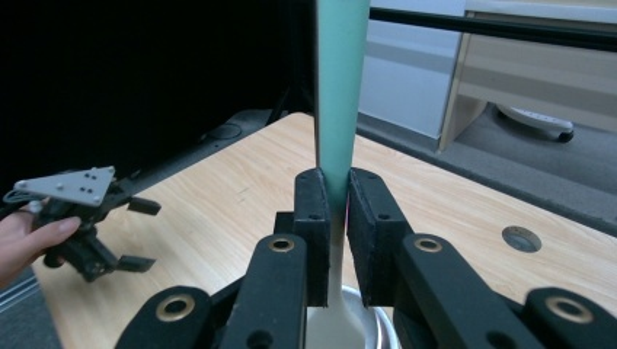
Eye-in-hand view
please estimate depth for the teal handle
I need it in meters. Format: JSON

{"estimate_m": 0.083}

Compute the depth of pixel (93, 53) in camera coordinates. I need it in meters. Format: JSON

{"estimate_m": 1.237}

